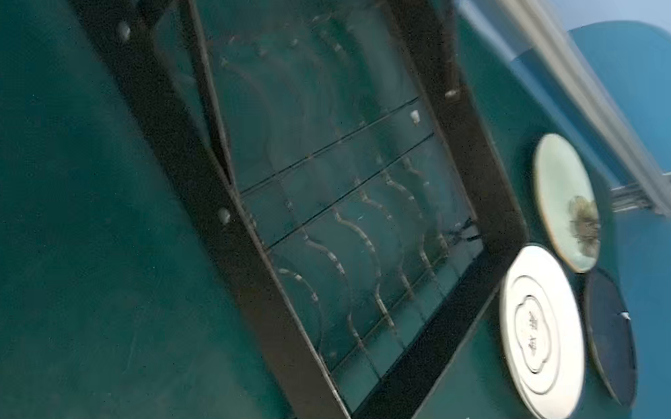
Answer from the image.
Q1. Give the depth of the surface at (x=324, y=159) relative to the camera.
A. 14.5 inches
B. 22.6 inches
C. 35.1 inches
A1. A

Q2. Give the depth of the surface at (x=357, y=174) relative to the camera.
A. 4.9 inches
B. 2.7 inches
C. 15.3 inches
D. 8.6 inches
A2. C

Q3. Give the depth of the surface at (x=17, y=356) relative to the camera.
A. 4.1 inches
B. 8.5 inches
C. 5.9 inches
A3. B

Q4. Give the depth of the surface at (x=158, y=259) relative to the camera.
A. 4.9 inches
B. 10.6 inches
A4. B

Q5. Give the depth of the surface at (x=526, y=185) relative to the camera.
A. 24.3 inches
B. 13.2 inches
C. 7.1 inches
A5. A

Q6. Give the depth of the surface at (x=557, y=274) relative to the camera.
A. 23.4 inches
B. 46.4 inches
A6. A

